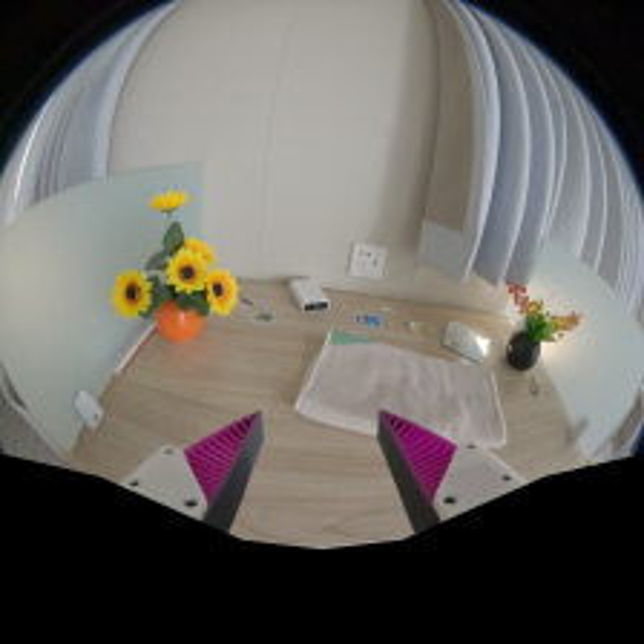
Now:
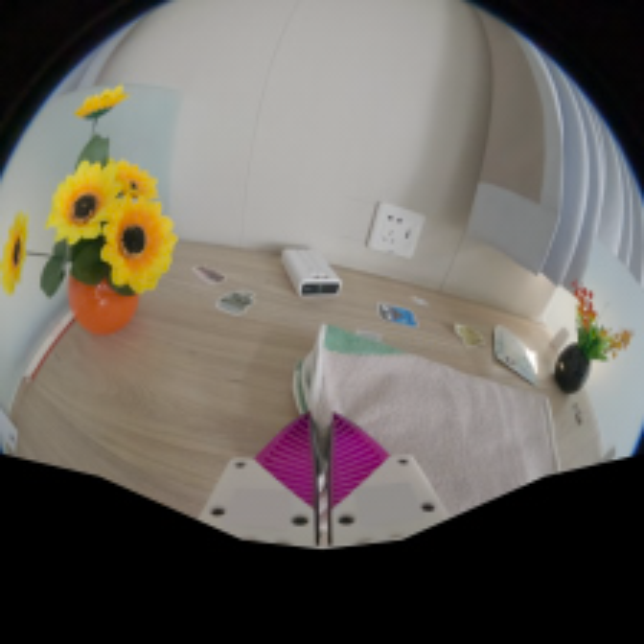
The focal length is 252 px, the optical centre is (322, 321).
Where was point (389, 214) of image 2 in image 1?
[361, 250]
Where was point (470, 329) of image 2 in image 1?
[425, 325]
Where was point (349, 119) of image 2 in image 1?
[328, 185]
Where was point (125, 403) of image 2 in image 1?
[207, 377]
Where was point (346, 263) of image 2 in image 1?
[335, 286]
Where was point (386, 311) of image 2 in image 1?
[360, 317]
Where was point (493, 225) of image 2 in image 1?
[432, 252]
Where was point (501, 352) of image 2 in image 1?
[449, 340]
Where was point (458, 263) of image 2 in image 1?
[417, 278]
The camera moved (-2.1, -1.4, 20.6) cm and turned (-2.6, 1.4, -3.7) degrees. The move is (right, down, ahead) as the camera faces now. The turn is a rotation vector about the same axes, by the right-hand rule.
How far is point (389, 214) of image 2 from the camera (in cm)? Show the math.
Same point in image 1: (361, 250)
Lens distortion: too large to triangulate
Depth ~ 39.9 cm
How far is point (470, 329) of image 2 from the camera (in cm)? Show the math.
Same point in image 1: (425, 325)
Lens distortion: too large to triangulate
Depth ~ 39.3 cm
